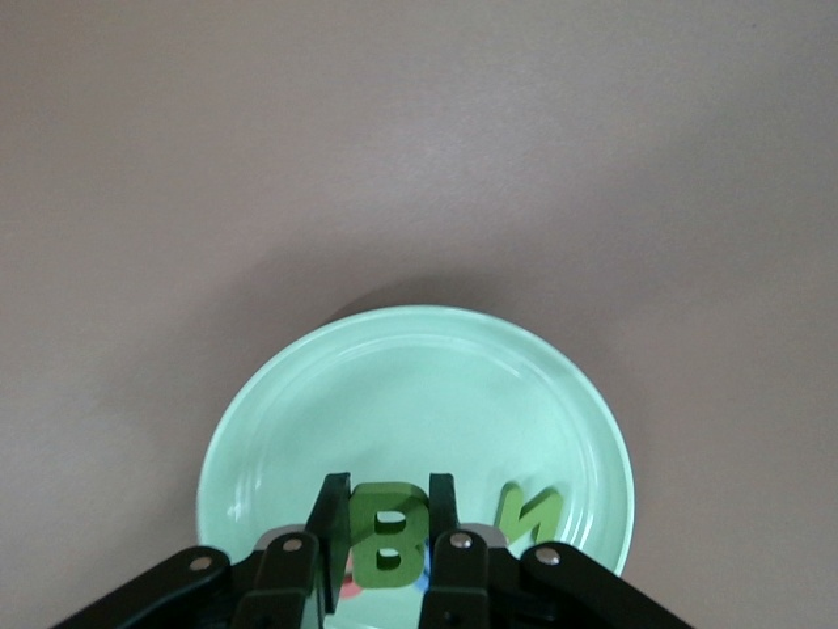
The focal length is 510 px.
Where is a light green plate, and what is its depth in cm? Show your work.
Position in the image: (406, 392)
Edges: (217, 430), (623, 442)
Size in the image = √((623 − 217)² + (442 − 430)²) = 406 px
Actual size ≈ 17.8 cm
Depth = focal length × actual size / size in the image = 510 × 17.8 / 406 = 22.4 cm
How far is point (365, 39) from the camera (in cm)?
21.7
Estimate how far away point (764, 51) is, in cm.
22.3
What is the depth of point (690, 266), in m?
0.239
